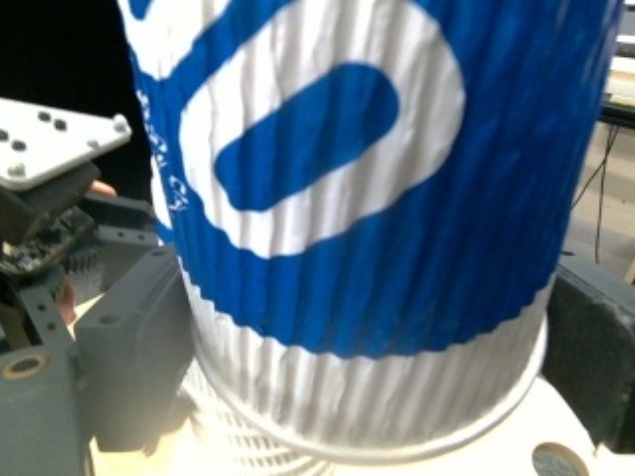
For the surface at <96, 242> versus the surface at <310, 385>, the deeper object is the surface at <96, 242>.
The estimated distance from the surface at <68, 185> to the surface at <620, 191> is 1579 mm.
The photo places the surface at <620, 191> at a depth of 1347 mm.
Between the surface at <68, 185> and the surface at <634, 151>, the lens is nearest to the surface at <68, 185>.
